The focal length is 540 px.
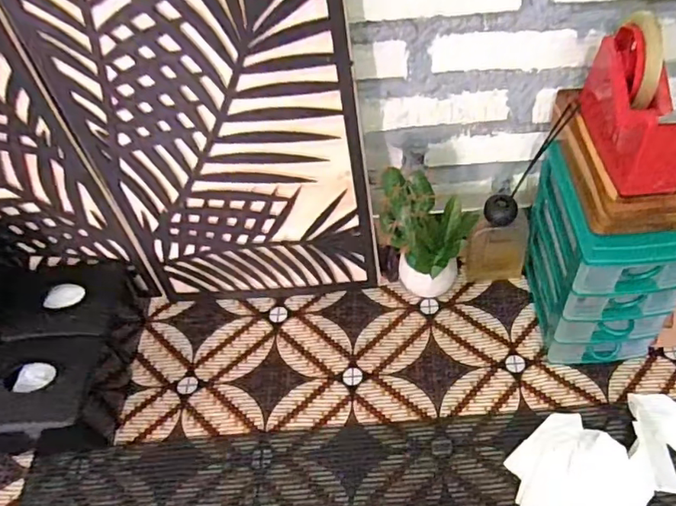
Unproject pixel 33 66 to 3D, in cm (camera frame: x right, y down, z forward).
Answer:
(-28.5, -17.2, 61.4)

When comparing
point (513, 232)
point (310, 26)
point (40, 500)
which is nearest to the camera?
point (310, 26)

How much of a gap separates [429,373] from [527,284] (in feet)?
0.665

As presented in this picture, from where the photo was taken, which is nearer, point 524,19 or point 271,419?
point 524,19

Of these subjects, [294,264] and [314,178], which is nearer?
[314,178]

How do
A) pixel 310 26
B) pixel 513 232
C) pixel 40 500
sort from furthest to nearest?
pixel 513 232, pixel 40 500, pixel 310 26

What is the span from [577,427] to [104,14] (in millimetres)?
643

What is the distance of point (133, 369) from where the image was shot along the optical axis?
2.473ft

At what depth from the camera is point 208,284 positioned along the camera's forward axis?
80.9 centimetres

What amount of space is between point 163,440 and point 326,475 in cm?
21.3

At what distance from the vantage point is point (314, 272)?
2.555ft

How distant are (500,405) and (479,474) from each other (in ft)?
0.316

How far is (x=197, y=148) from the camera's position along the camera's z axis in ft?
2.187

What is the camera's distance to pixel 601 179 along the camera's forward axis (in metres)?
0.522

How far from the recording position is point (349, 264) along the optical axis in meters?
0.778

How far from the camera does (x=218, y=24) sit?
1.881 feet

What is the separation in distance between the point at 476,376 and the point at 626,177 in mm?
302

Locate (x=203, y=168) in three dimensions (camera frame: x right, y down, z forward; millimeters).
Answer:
(-149, -91, 686)

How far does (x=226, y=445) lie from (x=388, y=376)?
21.4 cm

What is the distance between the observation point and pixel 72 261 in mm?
807

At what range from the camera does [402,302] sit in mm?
765

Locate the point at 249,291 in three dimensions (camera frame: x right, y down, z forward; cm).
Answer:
(-11.9, 6.2, 80.6)

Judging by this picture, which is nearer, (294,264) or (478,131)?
(478,131)
